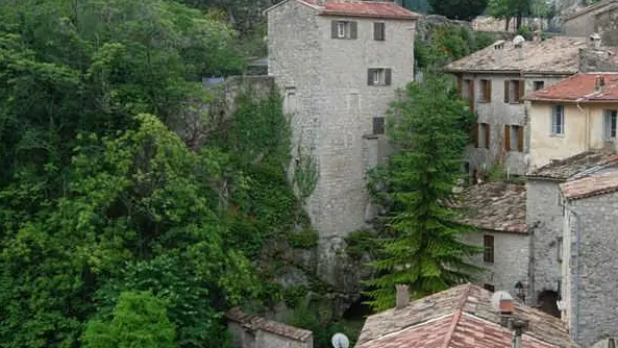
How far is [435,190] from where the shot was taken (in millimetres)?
38517

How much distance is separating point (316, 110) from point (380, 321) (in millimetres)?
18022

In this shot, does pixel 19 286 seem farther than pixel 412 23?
No

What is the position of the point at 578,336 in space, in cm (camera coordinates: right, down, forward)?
(688, 413, 2887)

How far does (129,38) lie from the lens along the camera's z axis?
41.4 m

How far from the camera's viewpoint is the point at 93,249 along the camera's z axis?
117 feet

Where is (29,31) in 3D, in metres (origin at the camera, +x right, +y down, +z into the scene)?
(-9.75, -4.96, 40.69)

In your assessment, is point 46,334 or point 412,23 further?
point 412,23

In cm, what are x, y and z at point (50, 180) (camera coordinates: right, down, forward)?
(-847, 23, 3799)

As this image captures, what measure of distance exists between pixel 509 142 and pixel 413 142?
325 inches

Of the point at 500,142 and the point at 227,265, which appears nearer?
the point at 227,265

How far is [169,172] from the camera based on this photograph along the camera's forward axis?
3724cm

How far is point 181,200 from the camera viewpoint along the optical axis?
1469 inches

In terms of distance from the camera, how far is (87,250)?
35.5 meters

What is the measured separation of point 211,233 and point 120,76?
7.40m

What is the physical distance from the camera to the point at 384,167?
4467cm

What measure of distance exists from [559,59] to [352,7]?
8.76m

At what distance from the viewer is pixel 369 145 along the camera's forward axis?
1769 inches

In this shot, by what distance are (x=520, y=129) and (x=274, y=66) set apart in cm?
1042

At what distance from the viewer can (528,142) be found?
146 feet

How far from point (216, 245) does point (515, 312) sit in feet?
44.6
